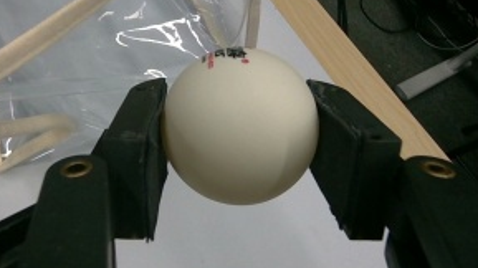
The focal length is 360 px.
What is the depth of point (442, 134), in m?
1.31
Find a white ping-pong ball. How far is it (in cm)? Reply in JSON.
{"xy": [239, 116], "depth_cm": 8.0}
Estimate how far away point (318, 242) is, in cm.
31.4
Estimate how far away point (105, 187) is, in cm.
6.2
